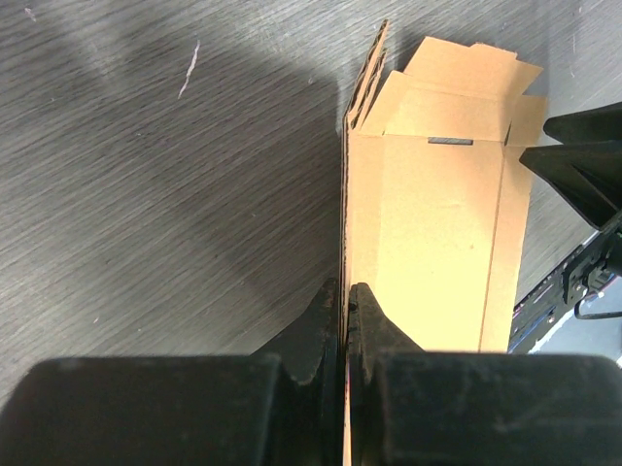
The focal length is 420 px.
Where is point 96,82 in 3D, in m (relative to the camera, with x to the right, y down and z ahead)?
(-0.084, -0.060, 0.174)

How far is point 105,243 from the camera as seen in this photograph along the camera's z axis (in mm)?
201

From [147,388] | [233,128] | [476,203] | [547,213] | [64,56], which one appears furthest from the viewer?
[547,213]

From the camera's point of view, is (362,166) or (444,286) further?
(444,286)

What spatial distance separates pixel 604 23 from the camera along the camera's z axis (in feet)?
1.103

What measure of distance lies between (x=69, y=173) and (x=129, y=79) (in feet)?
0.151

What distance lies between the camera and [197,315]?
24.4 cm

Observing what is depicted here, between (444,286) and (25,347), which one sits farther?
(444,286)

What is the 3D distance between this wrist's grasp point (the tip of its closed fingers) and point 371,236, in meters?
0.134

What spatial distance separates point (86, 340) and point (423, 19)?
25.1 cm

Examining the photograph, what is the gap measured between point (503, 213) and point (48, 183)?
0.979 feet

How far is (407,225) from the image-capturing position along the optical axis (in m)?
0.290

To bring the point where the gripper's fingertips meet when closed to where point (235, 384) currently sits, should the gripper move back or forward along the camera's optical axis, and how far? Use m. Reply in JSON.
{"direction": "back", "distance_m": 0.116}

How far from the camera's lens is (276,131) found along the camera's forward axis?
8.74 inches

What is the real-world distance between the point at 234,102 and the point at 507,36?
0.205 meters

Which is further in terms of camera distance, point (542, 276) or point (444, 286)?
point (542, 276)

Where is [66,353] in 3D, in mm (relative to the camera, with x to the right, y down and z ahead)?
(-118, 59, 213)

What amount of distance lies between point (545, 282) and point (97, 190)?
48.6 centimetres

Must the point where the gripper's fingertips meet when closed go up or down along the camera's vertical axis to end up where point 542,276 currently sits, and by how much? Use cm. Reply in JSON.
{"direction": "down", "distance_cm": 3.3}

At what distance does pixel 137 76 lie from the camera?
0.180m

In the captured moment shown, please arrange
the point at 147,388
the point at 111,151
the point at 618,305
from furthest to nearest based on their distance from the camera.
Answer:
the point at 618,305 > the point at 111,151 > the point at 147,388

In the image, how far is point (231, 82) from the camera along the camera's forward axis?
0.200 meters

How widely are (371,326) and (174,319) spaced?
170 mm

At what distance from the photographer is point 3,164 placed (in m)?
0.170

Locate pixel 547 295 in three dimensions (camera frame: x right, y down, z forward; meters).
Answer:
(0.299, 0.079, 0.502)

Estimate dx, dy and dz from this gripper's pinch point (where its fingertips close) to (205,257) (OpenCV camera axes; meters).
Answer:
(-0.067, -0.005, 0.083)

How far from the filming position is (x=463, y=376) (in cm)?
3.1
